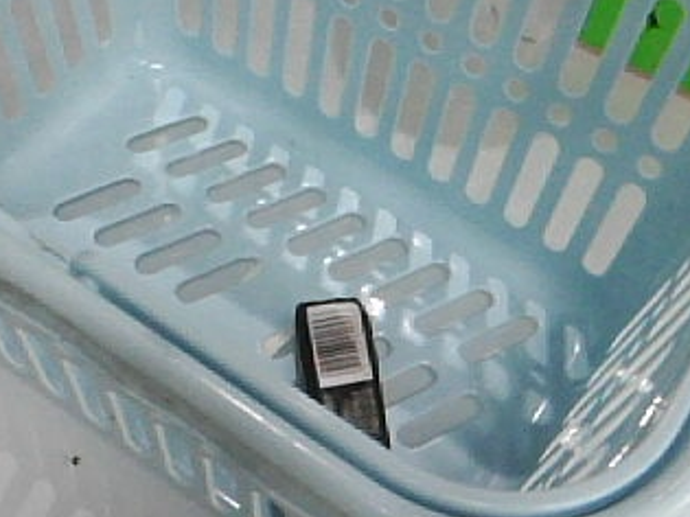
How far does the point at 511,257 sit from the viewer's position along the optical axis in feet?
1.520

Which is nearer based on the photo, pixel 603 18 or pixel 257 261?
pixel 603 18

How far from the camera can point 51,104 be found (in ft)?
1.553

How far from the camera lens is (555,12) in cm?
37.7

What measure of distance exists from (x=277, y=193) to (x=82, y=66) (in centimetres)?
10.1

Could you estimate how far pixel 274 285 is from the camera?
452 mm

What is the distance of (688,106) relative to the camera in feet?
1.207

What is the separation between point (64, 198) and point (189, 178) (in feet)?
0.177

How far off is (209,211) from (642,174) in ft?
0.598

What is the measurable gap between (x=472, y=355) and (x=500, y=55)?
12.1cm

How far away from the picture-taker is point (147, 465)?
400 millimetres

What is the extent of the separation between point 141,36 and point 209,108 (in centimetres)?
4.3

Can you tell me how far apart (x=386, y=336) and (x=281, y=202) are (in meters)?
0.080

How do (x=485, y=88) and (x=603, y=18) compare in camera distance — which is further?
(x=485, y=88)

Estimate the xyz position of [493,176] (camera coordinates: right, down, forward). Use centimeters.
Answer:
(6.1, -3.3, 44.3)

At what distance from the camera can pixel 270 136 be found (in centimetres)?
49.5

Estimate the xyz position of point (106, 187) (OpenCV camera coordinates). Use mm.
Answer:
(-103, -31, 471)

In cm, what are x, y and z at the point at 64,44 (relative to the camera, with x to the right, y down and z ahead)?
(-11.8, -8.9, 46.3)

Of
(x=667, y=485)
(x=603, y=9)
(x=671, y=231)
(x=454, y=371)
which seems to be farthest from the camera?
(x=454, y=371)

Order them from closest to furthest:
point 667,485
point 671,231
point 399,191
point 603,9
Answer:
1. point 667,485
2. point 603,9
3. point 671,231
4. point 399,191

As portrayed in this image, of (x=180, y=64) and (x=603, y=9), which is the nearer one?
(x=603, y=9)

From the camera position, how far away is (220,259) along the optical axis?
17.94 inches

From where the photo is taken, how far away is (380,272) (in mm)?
460
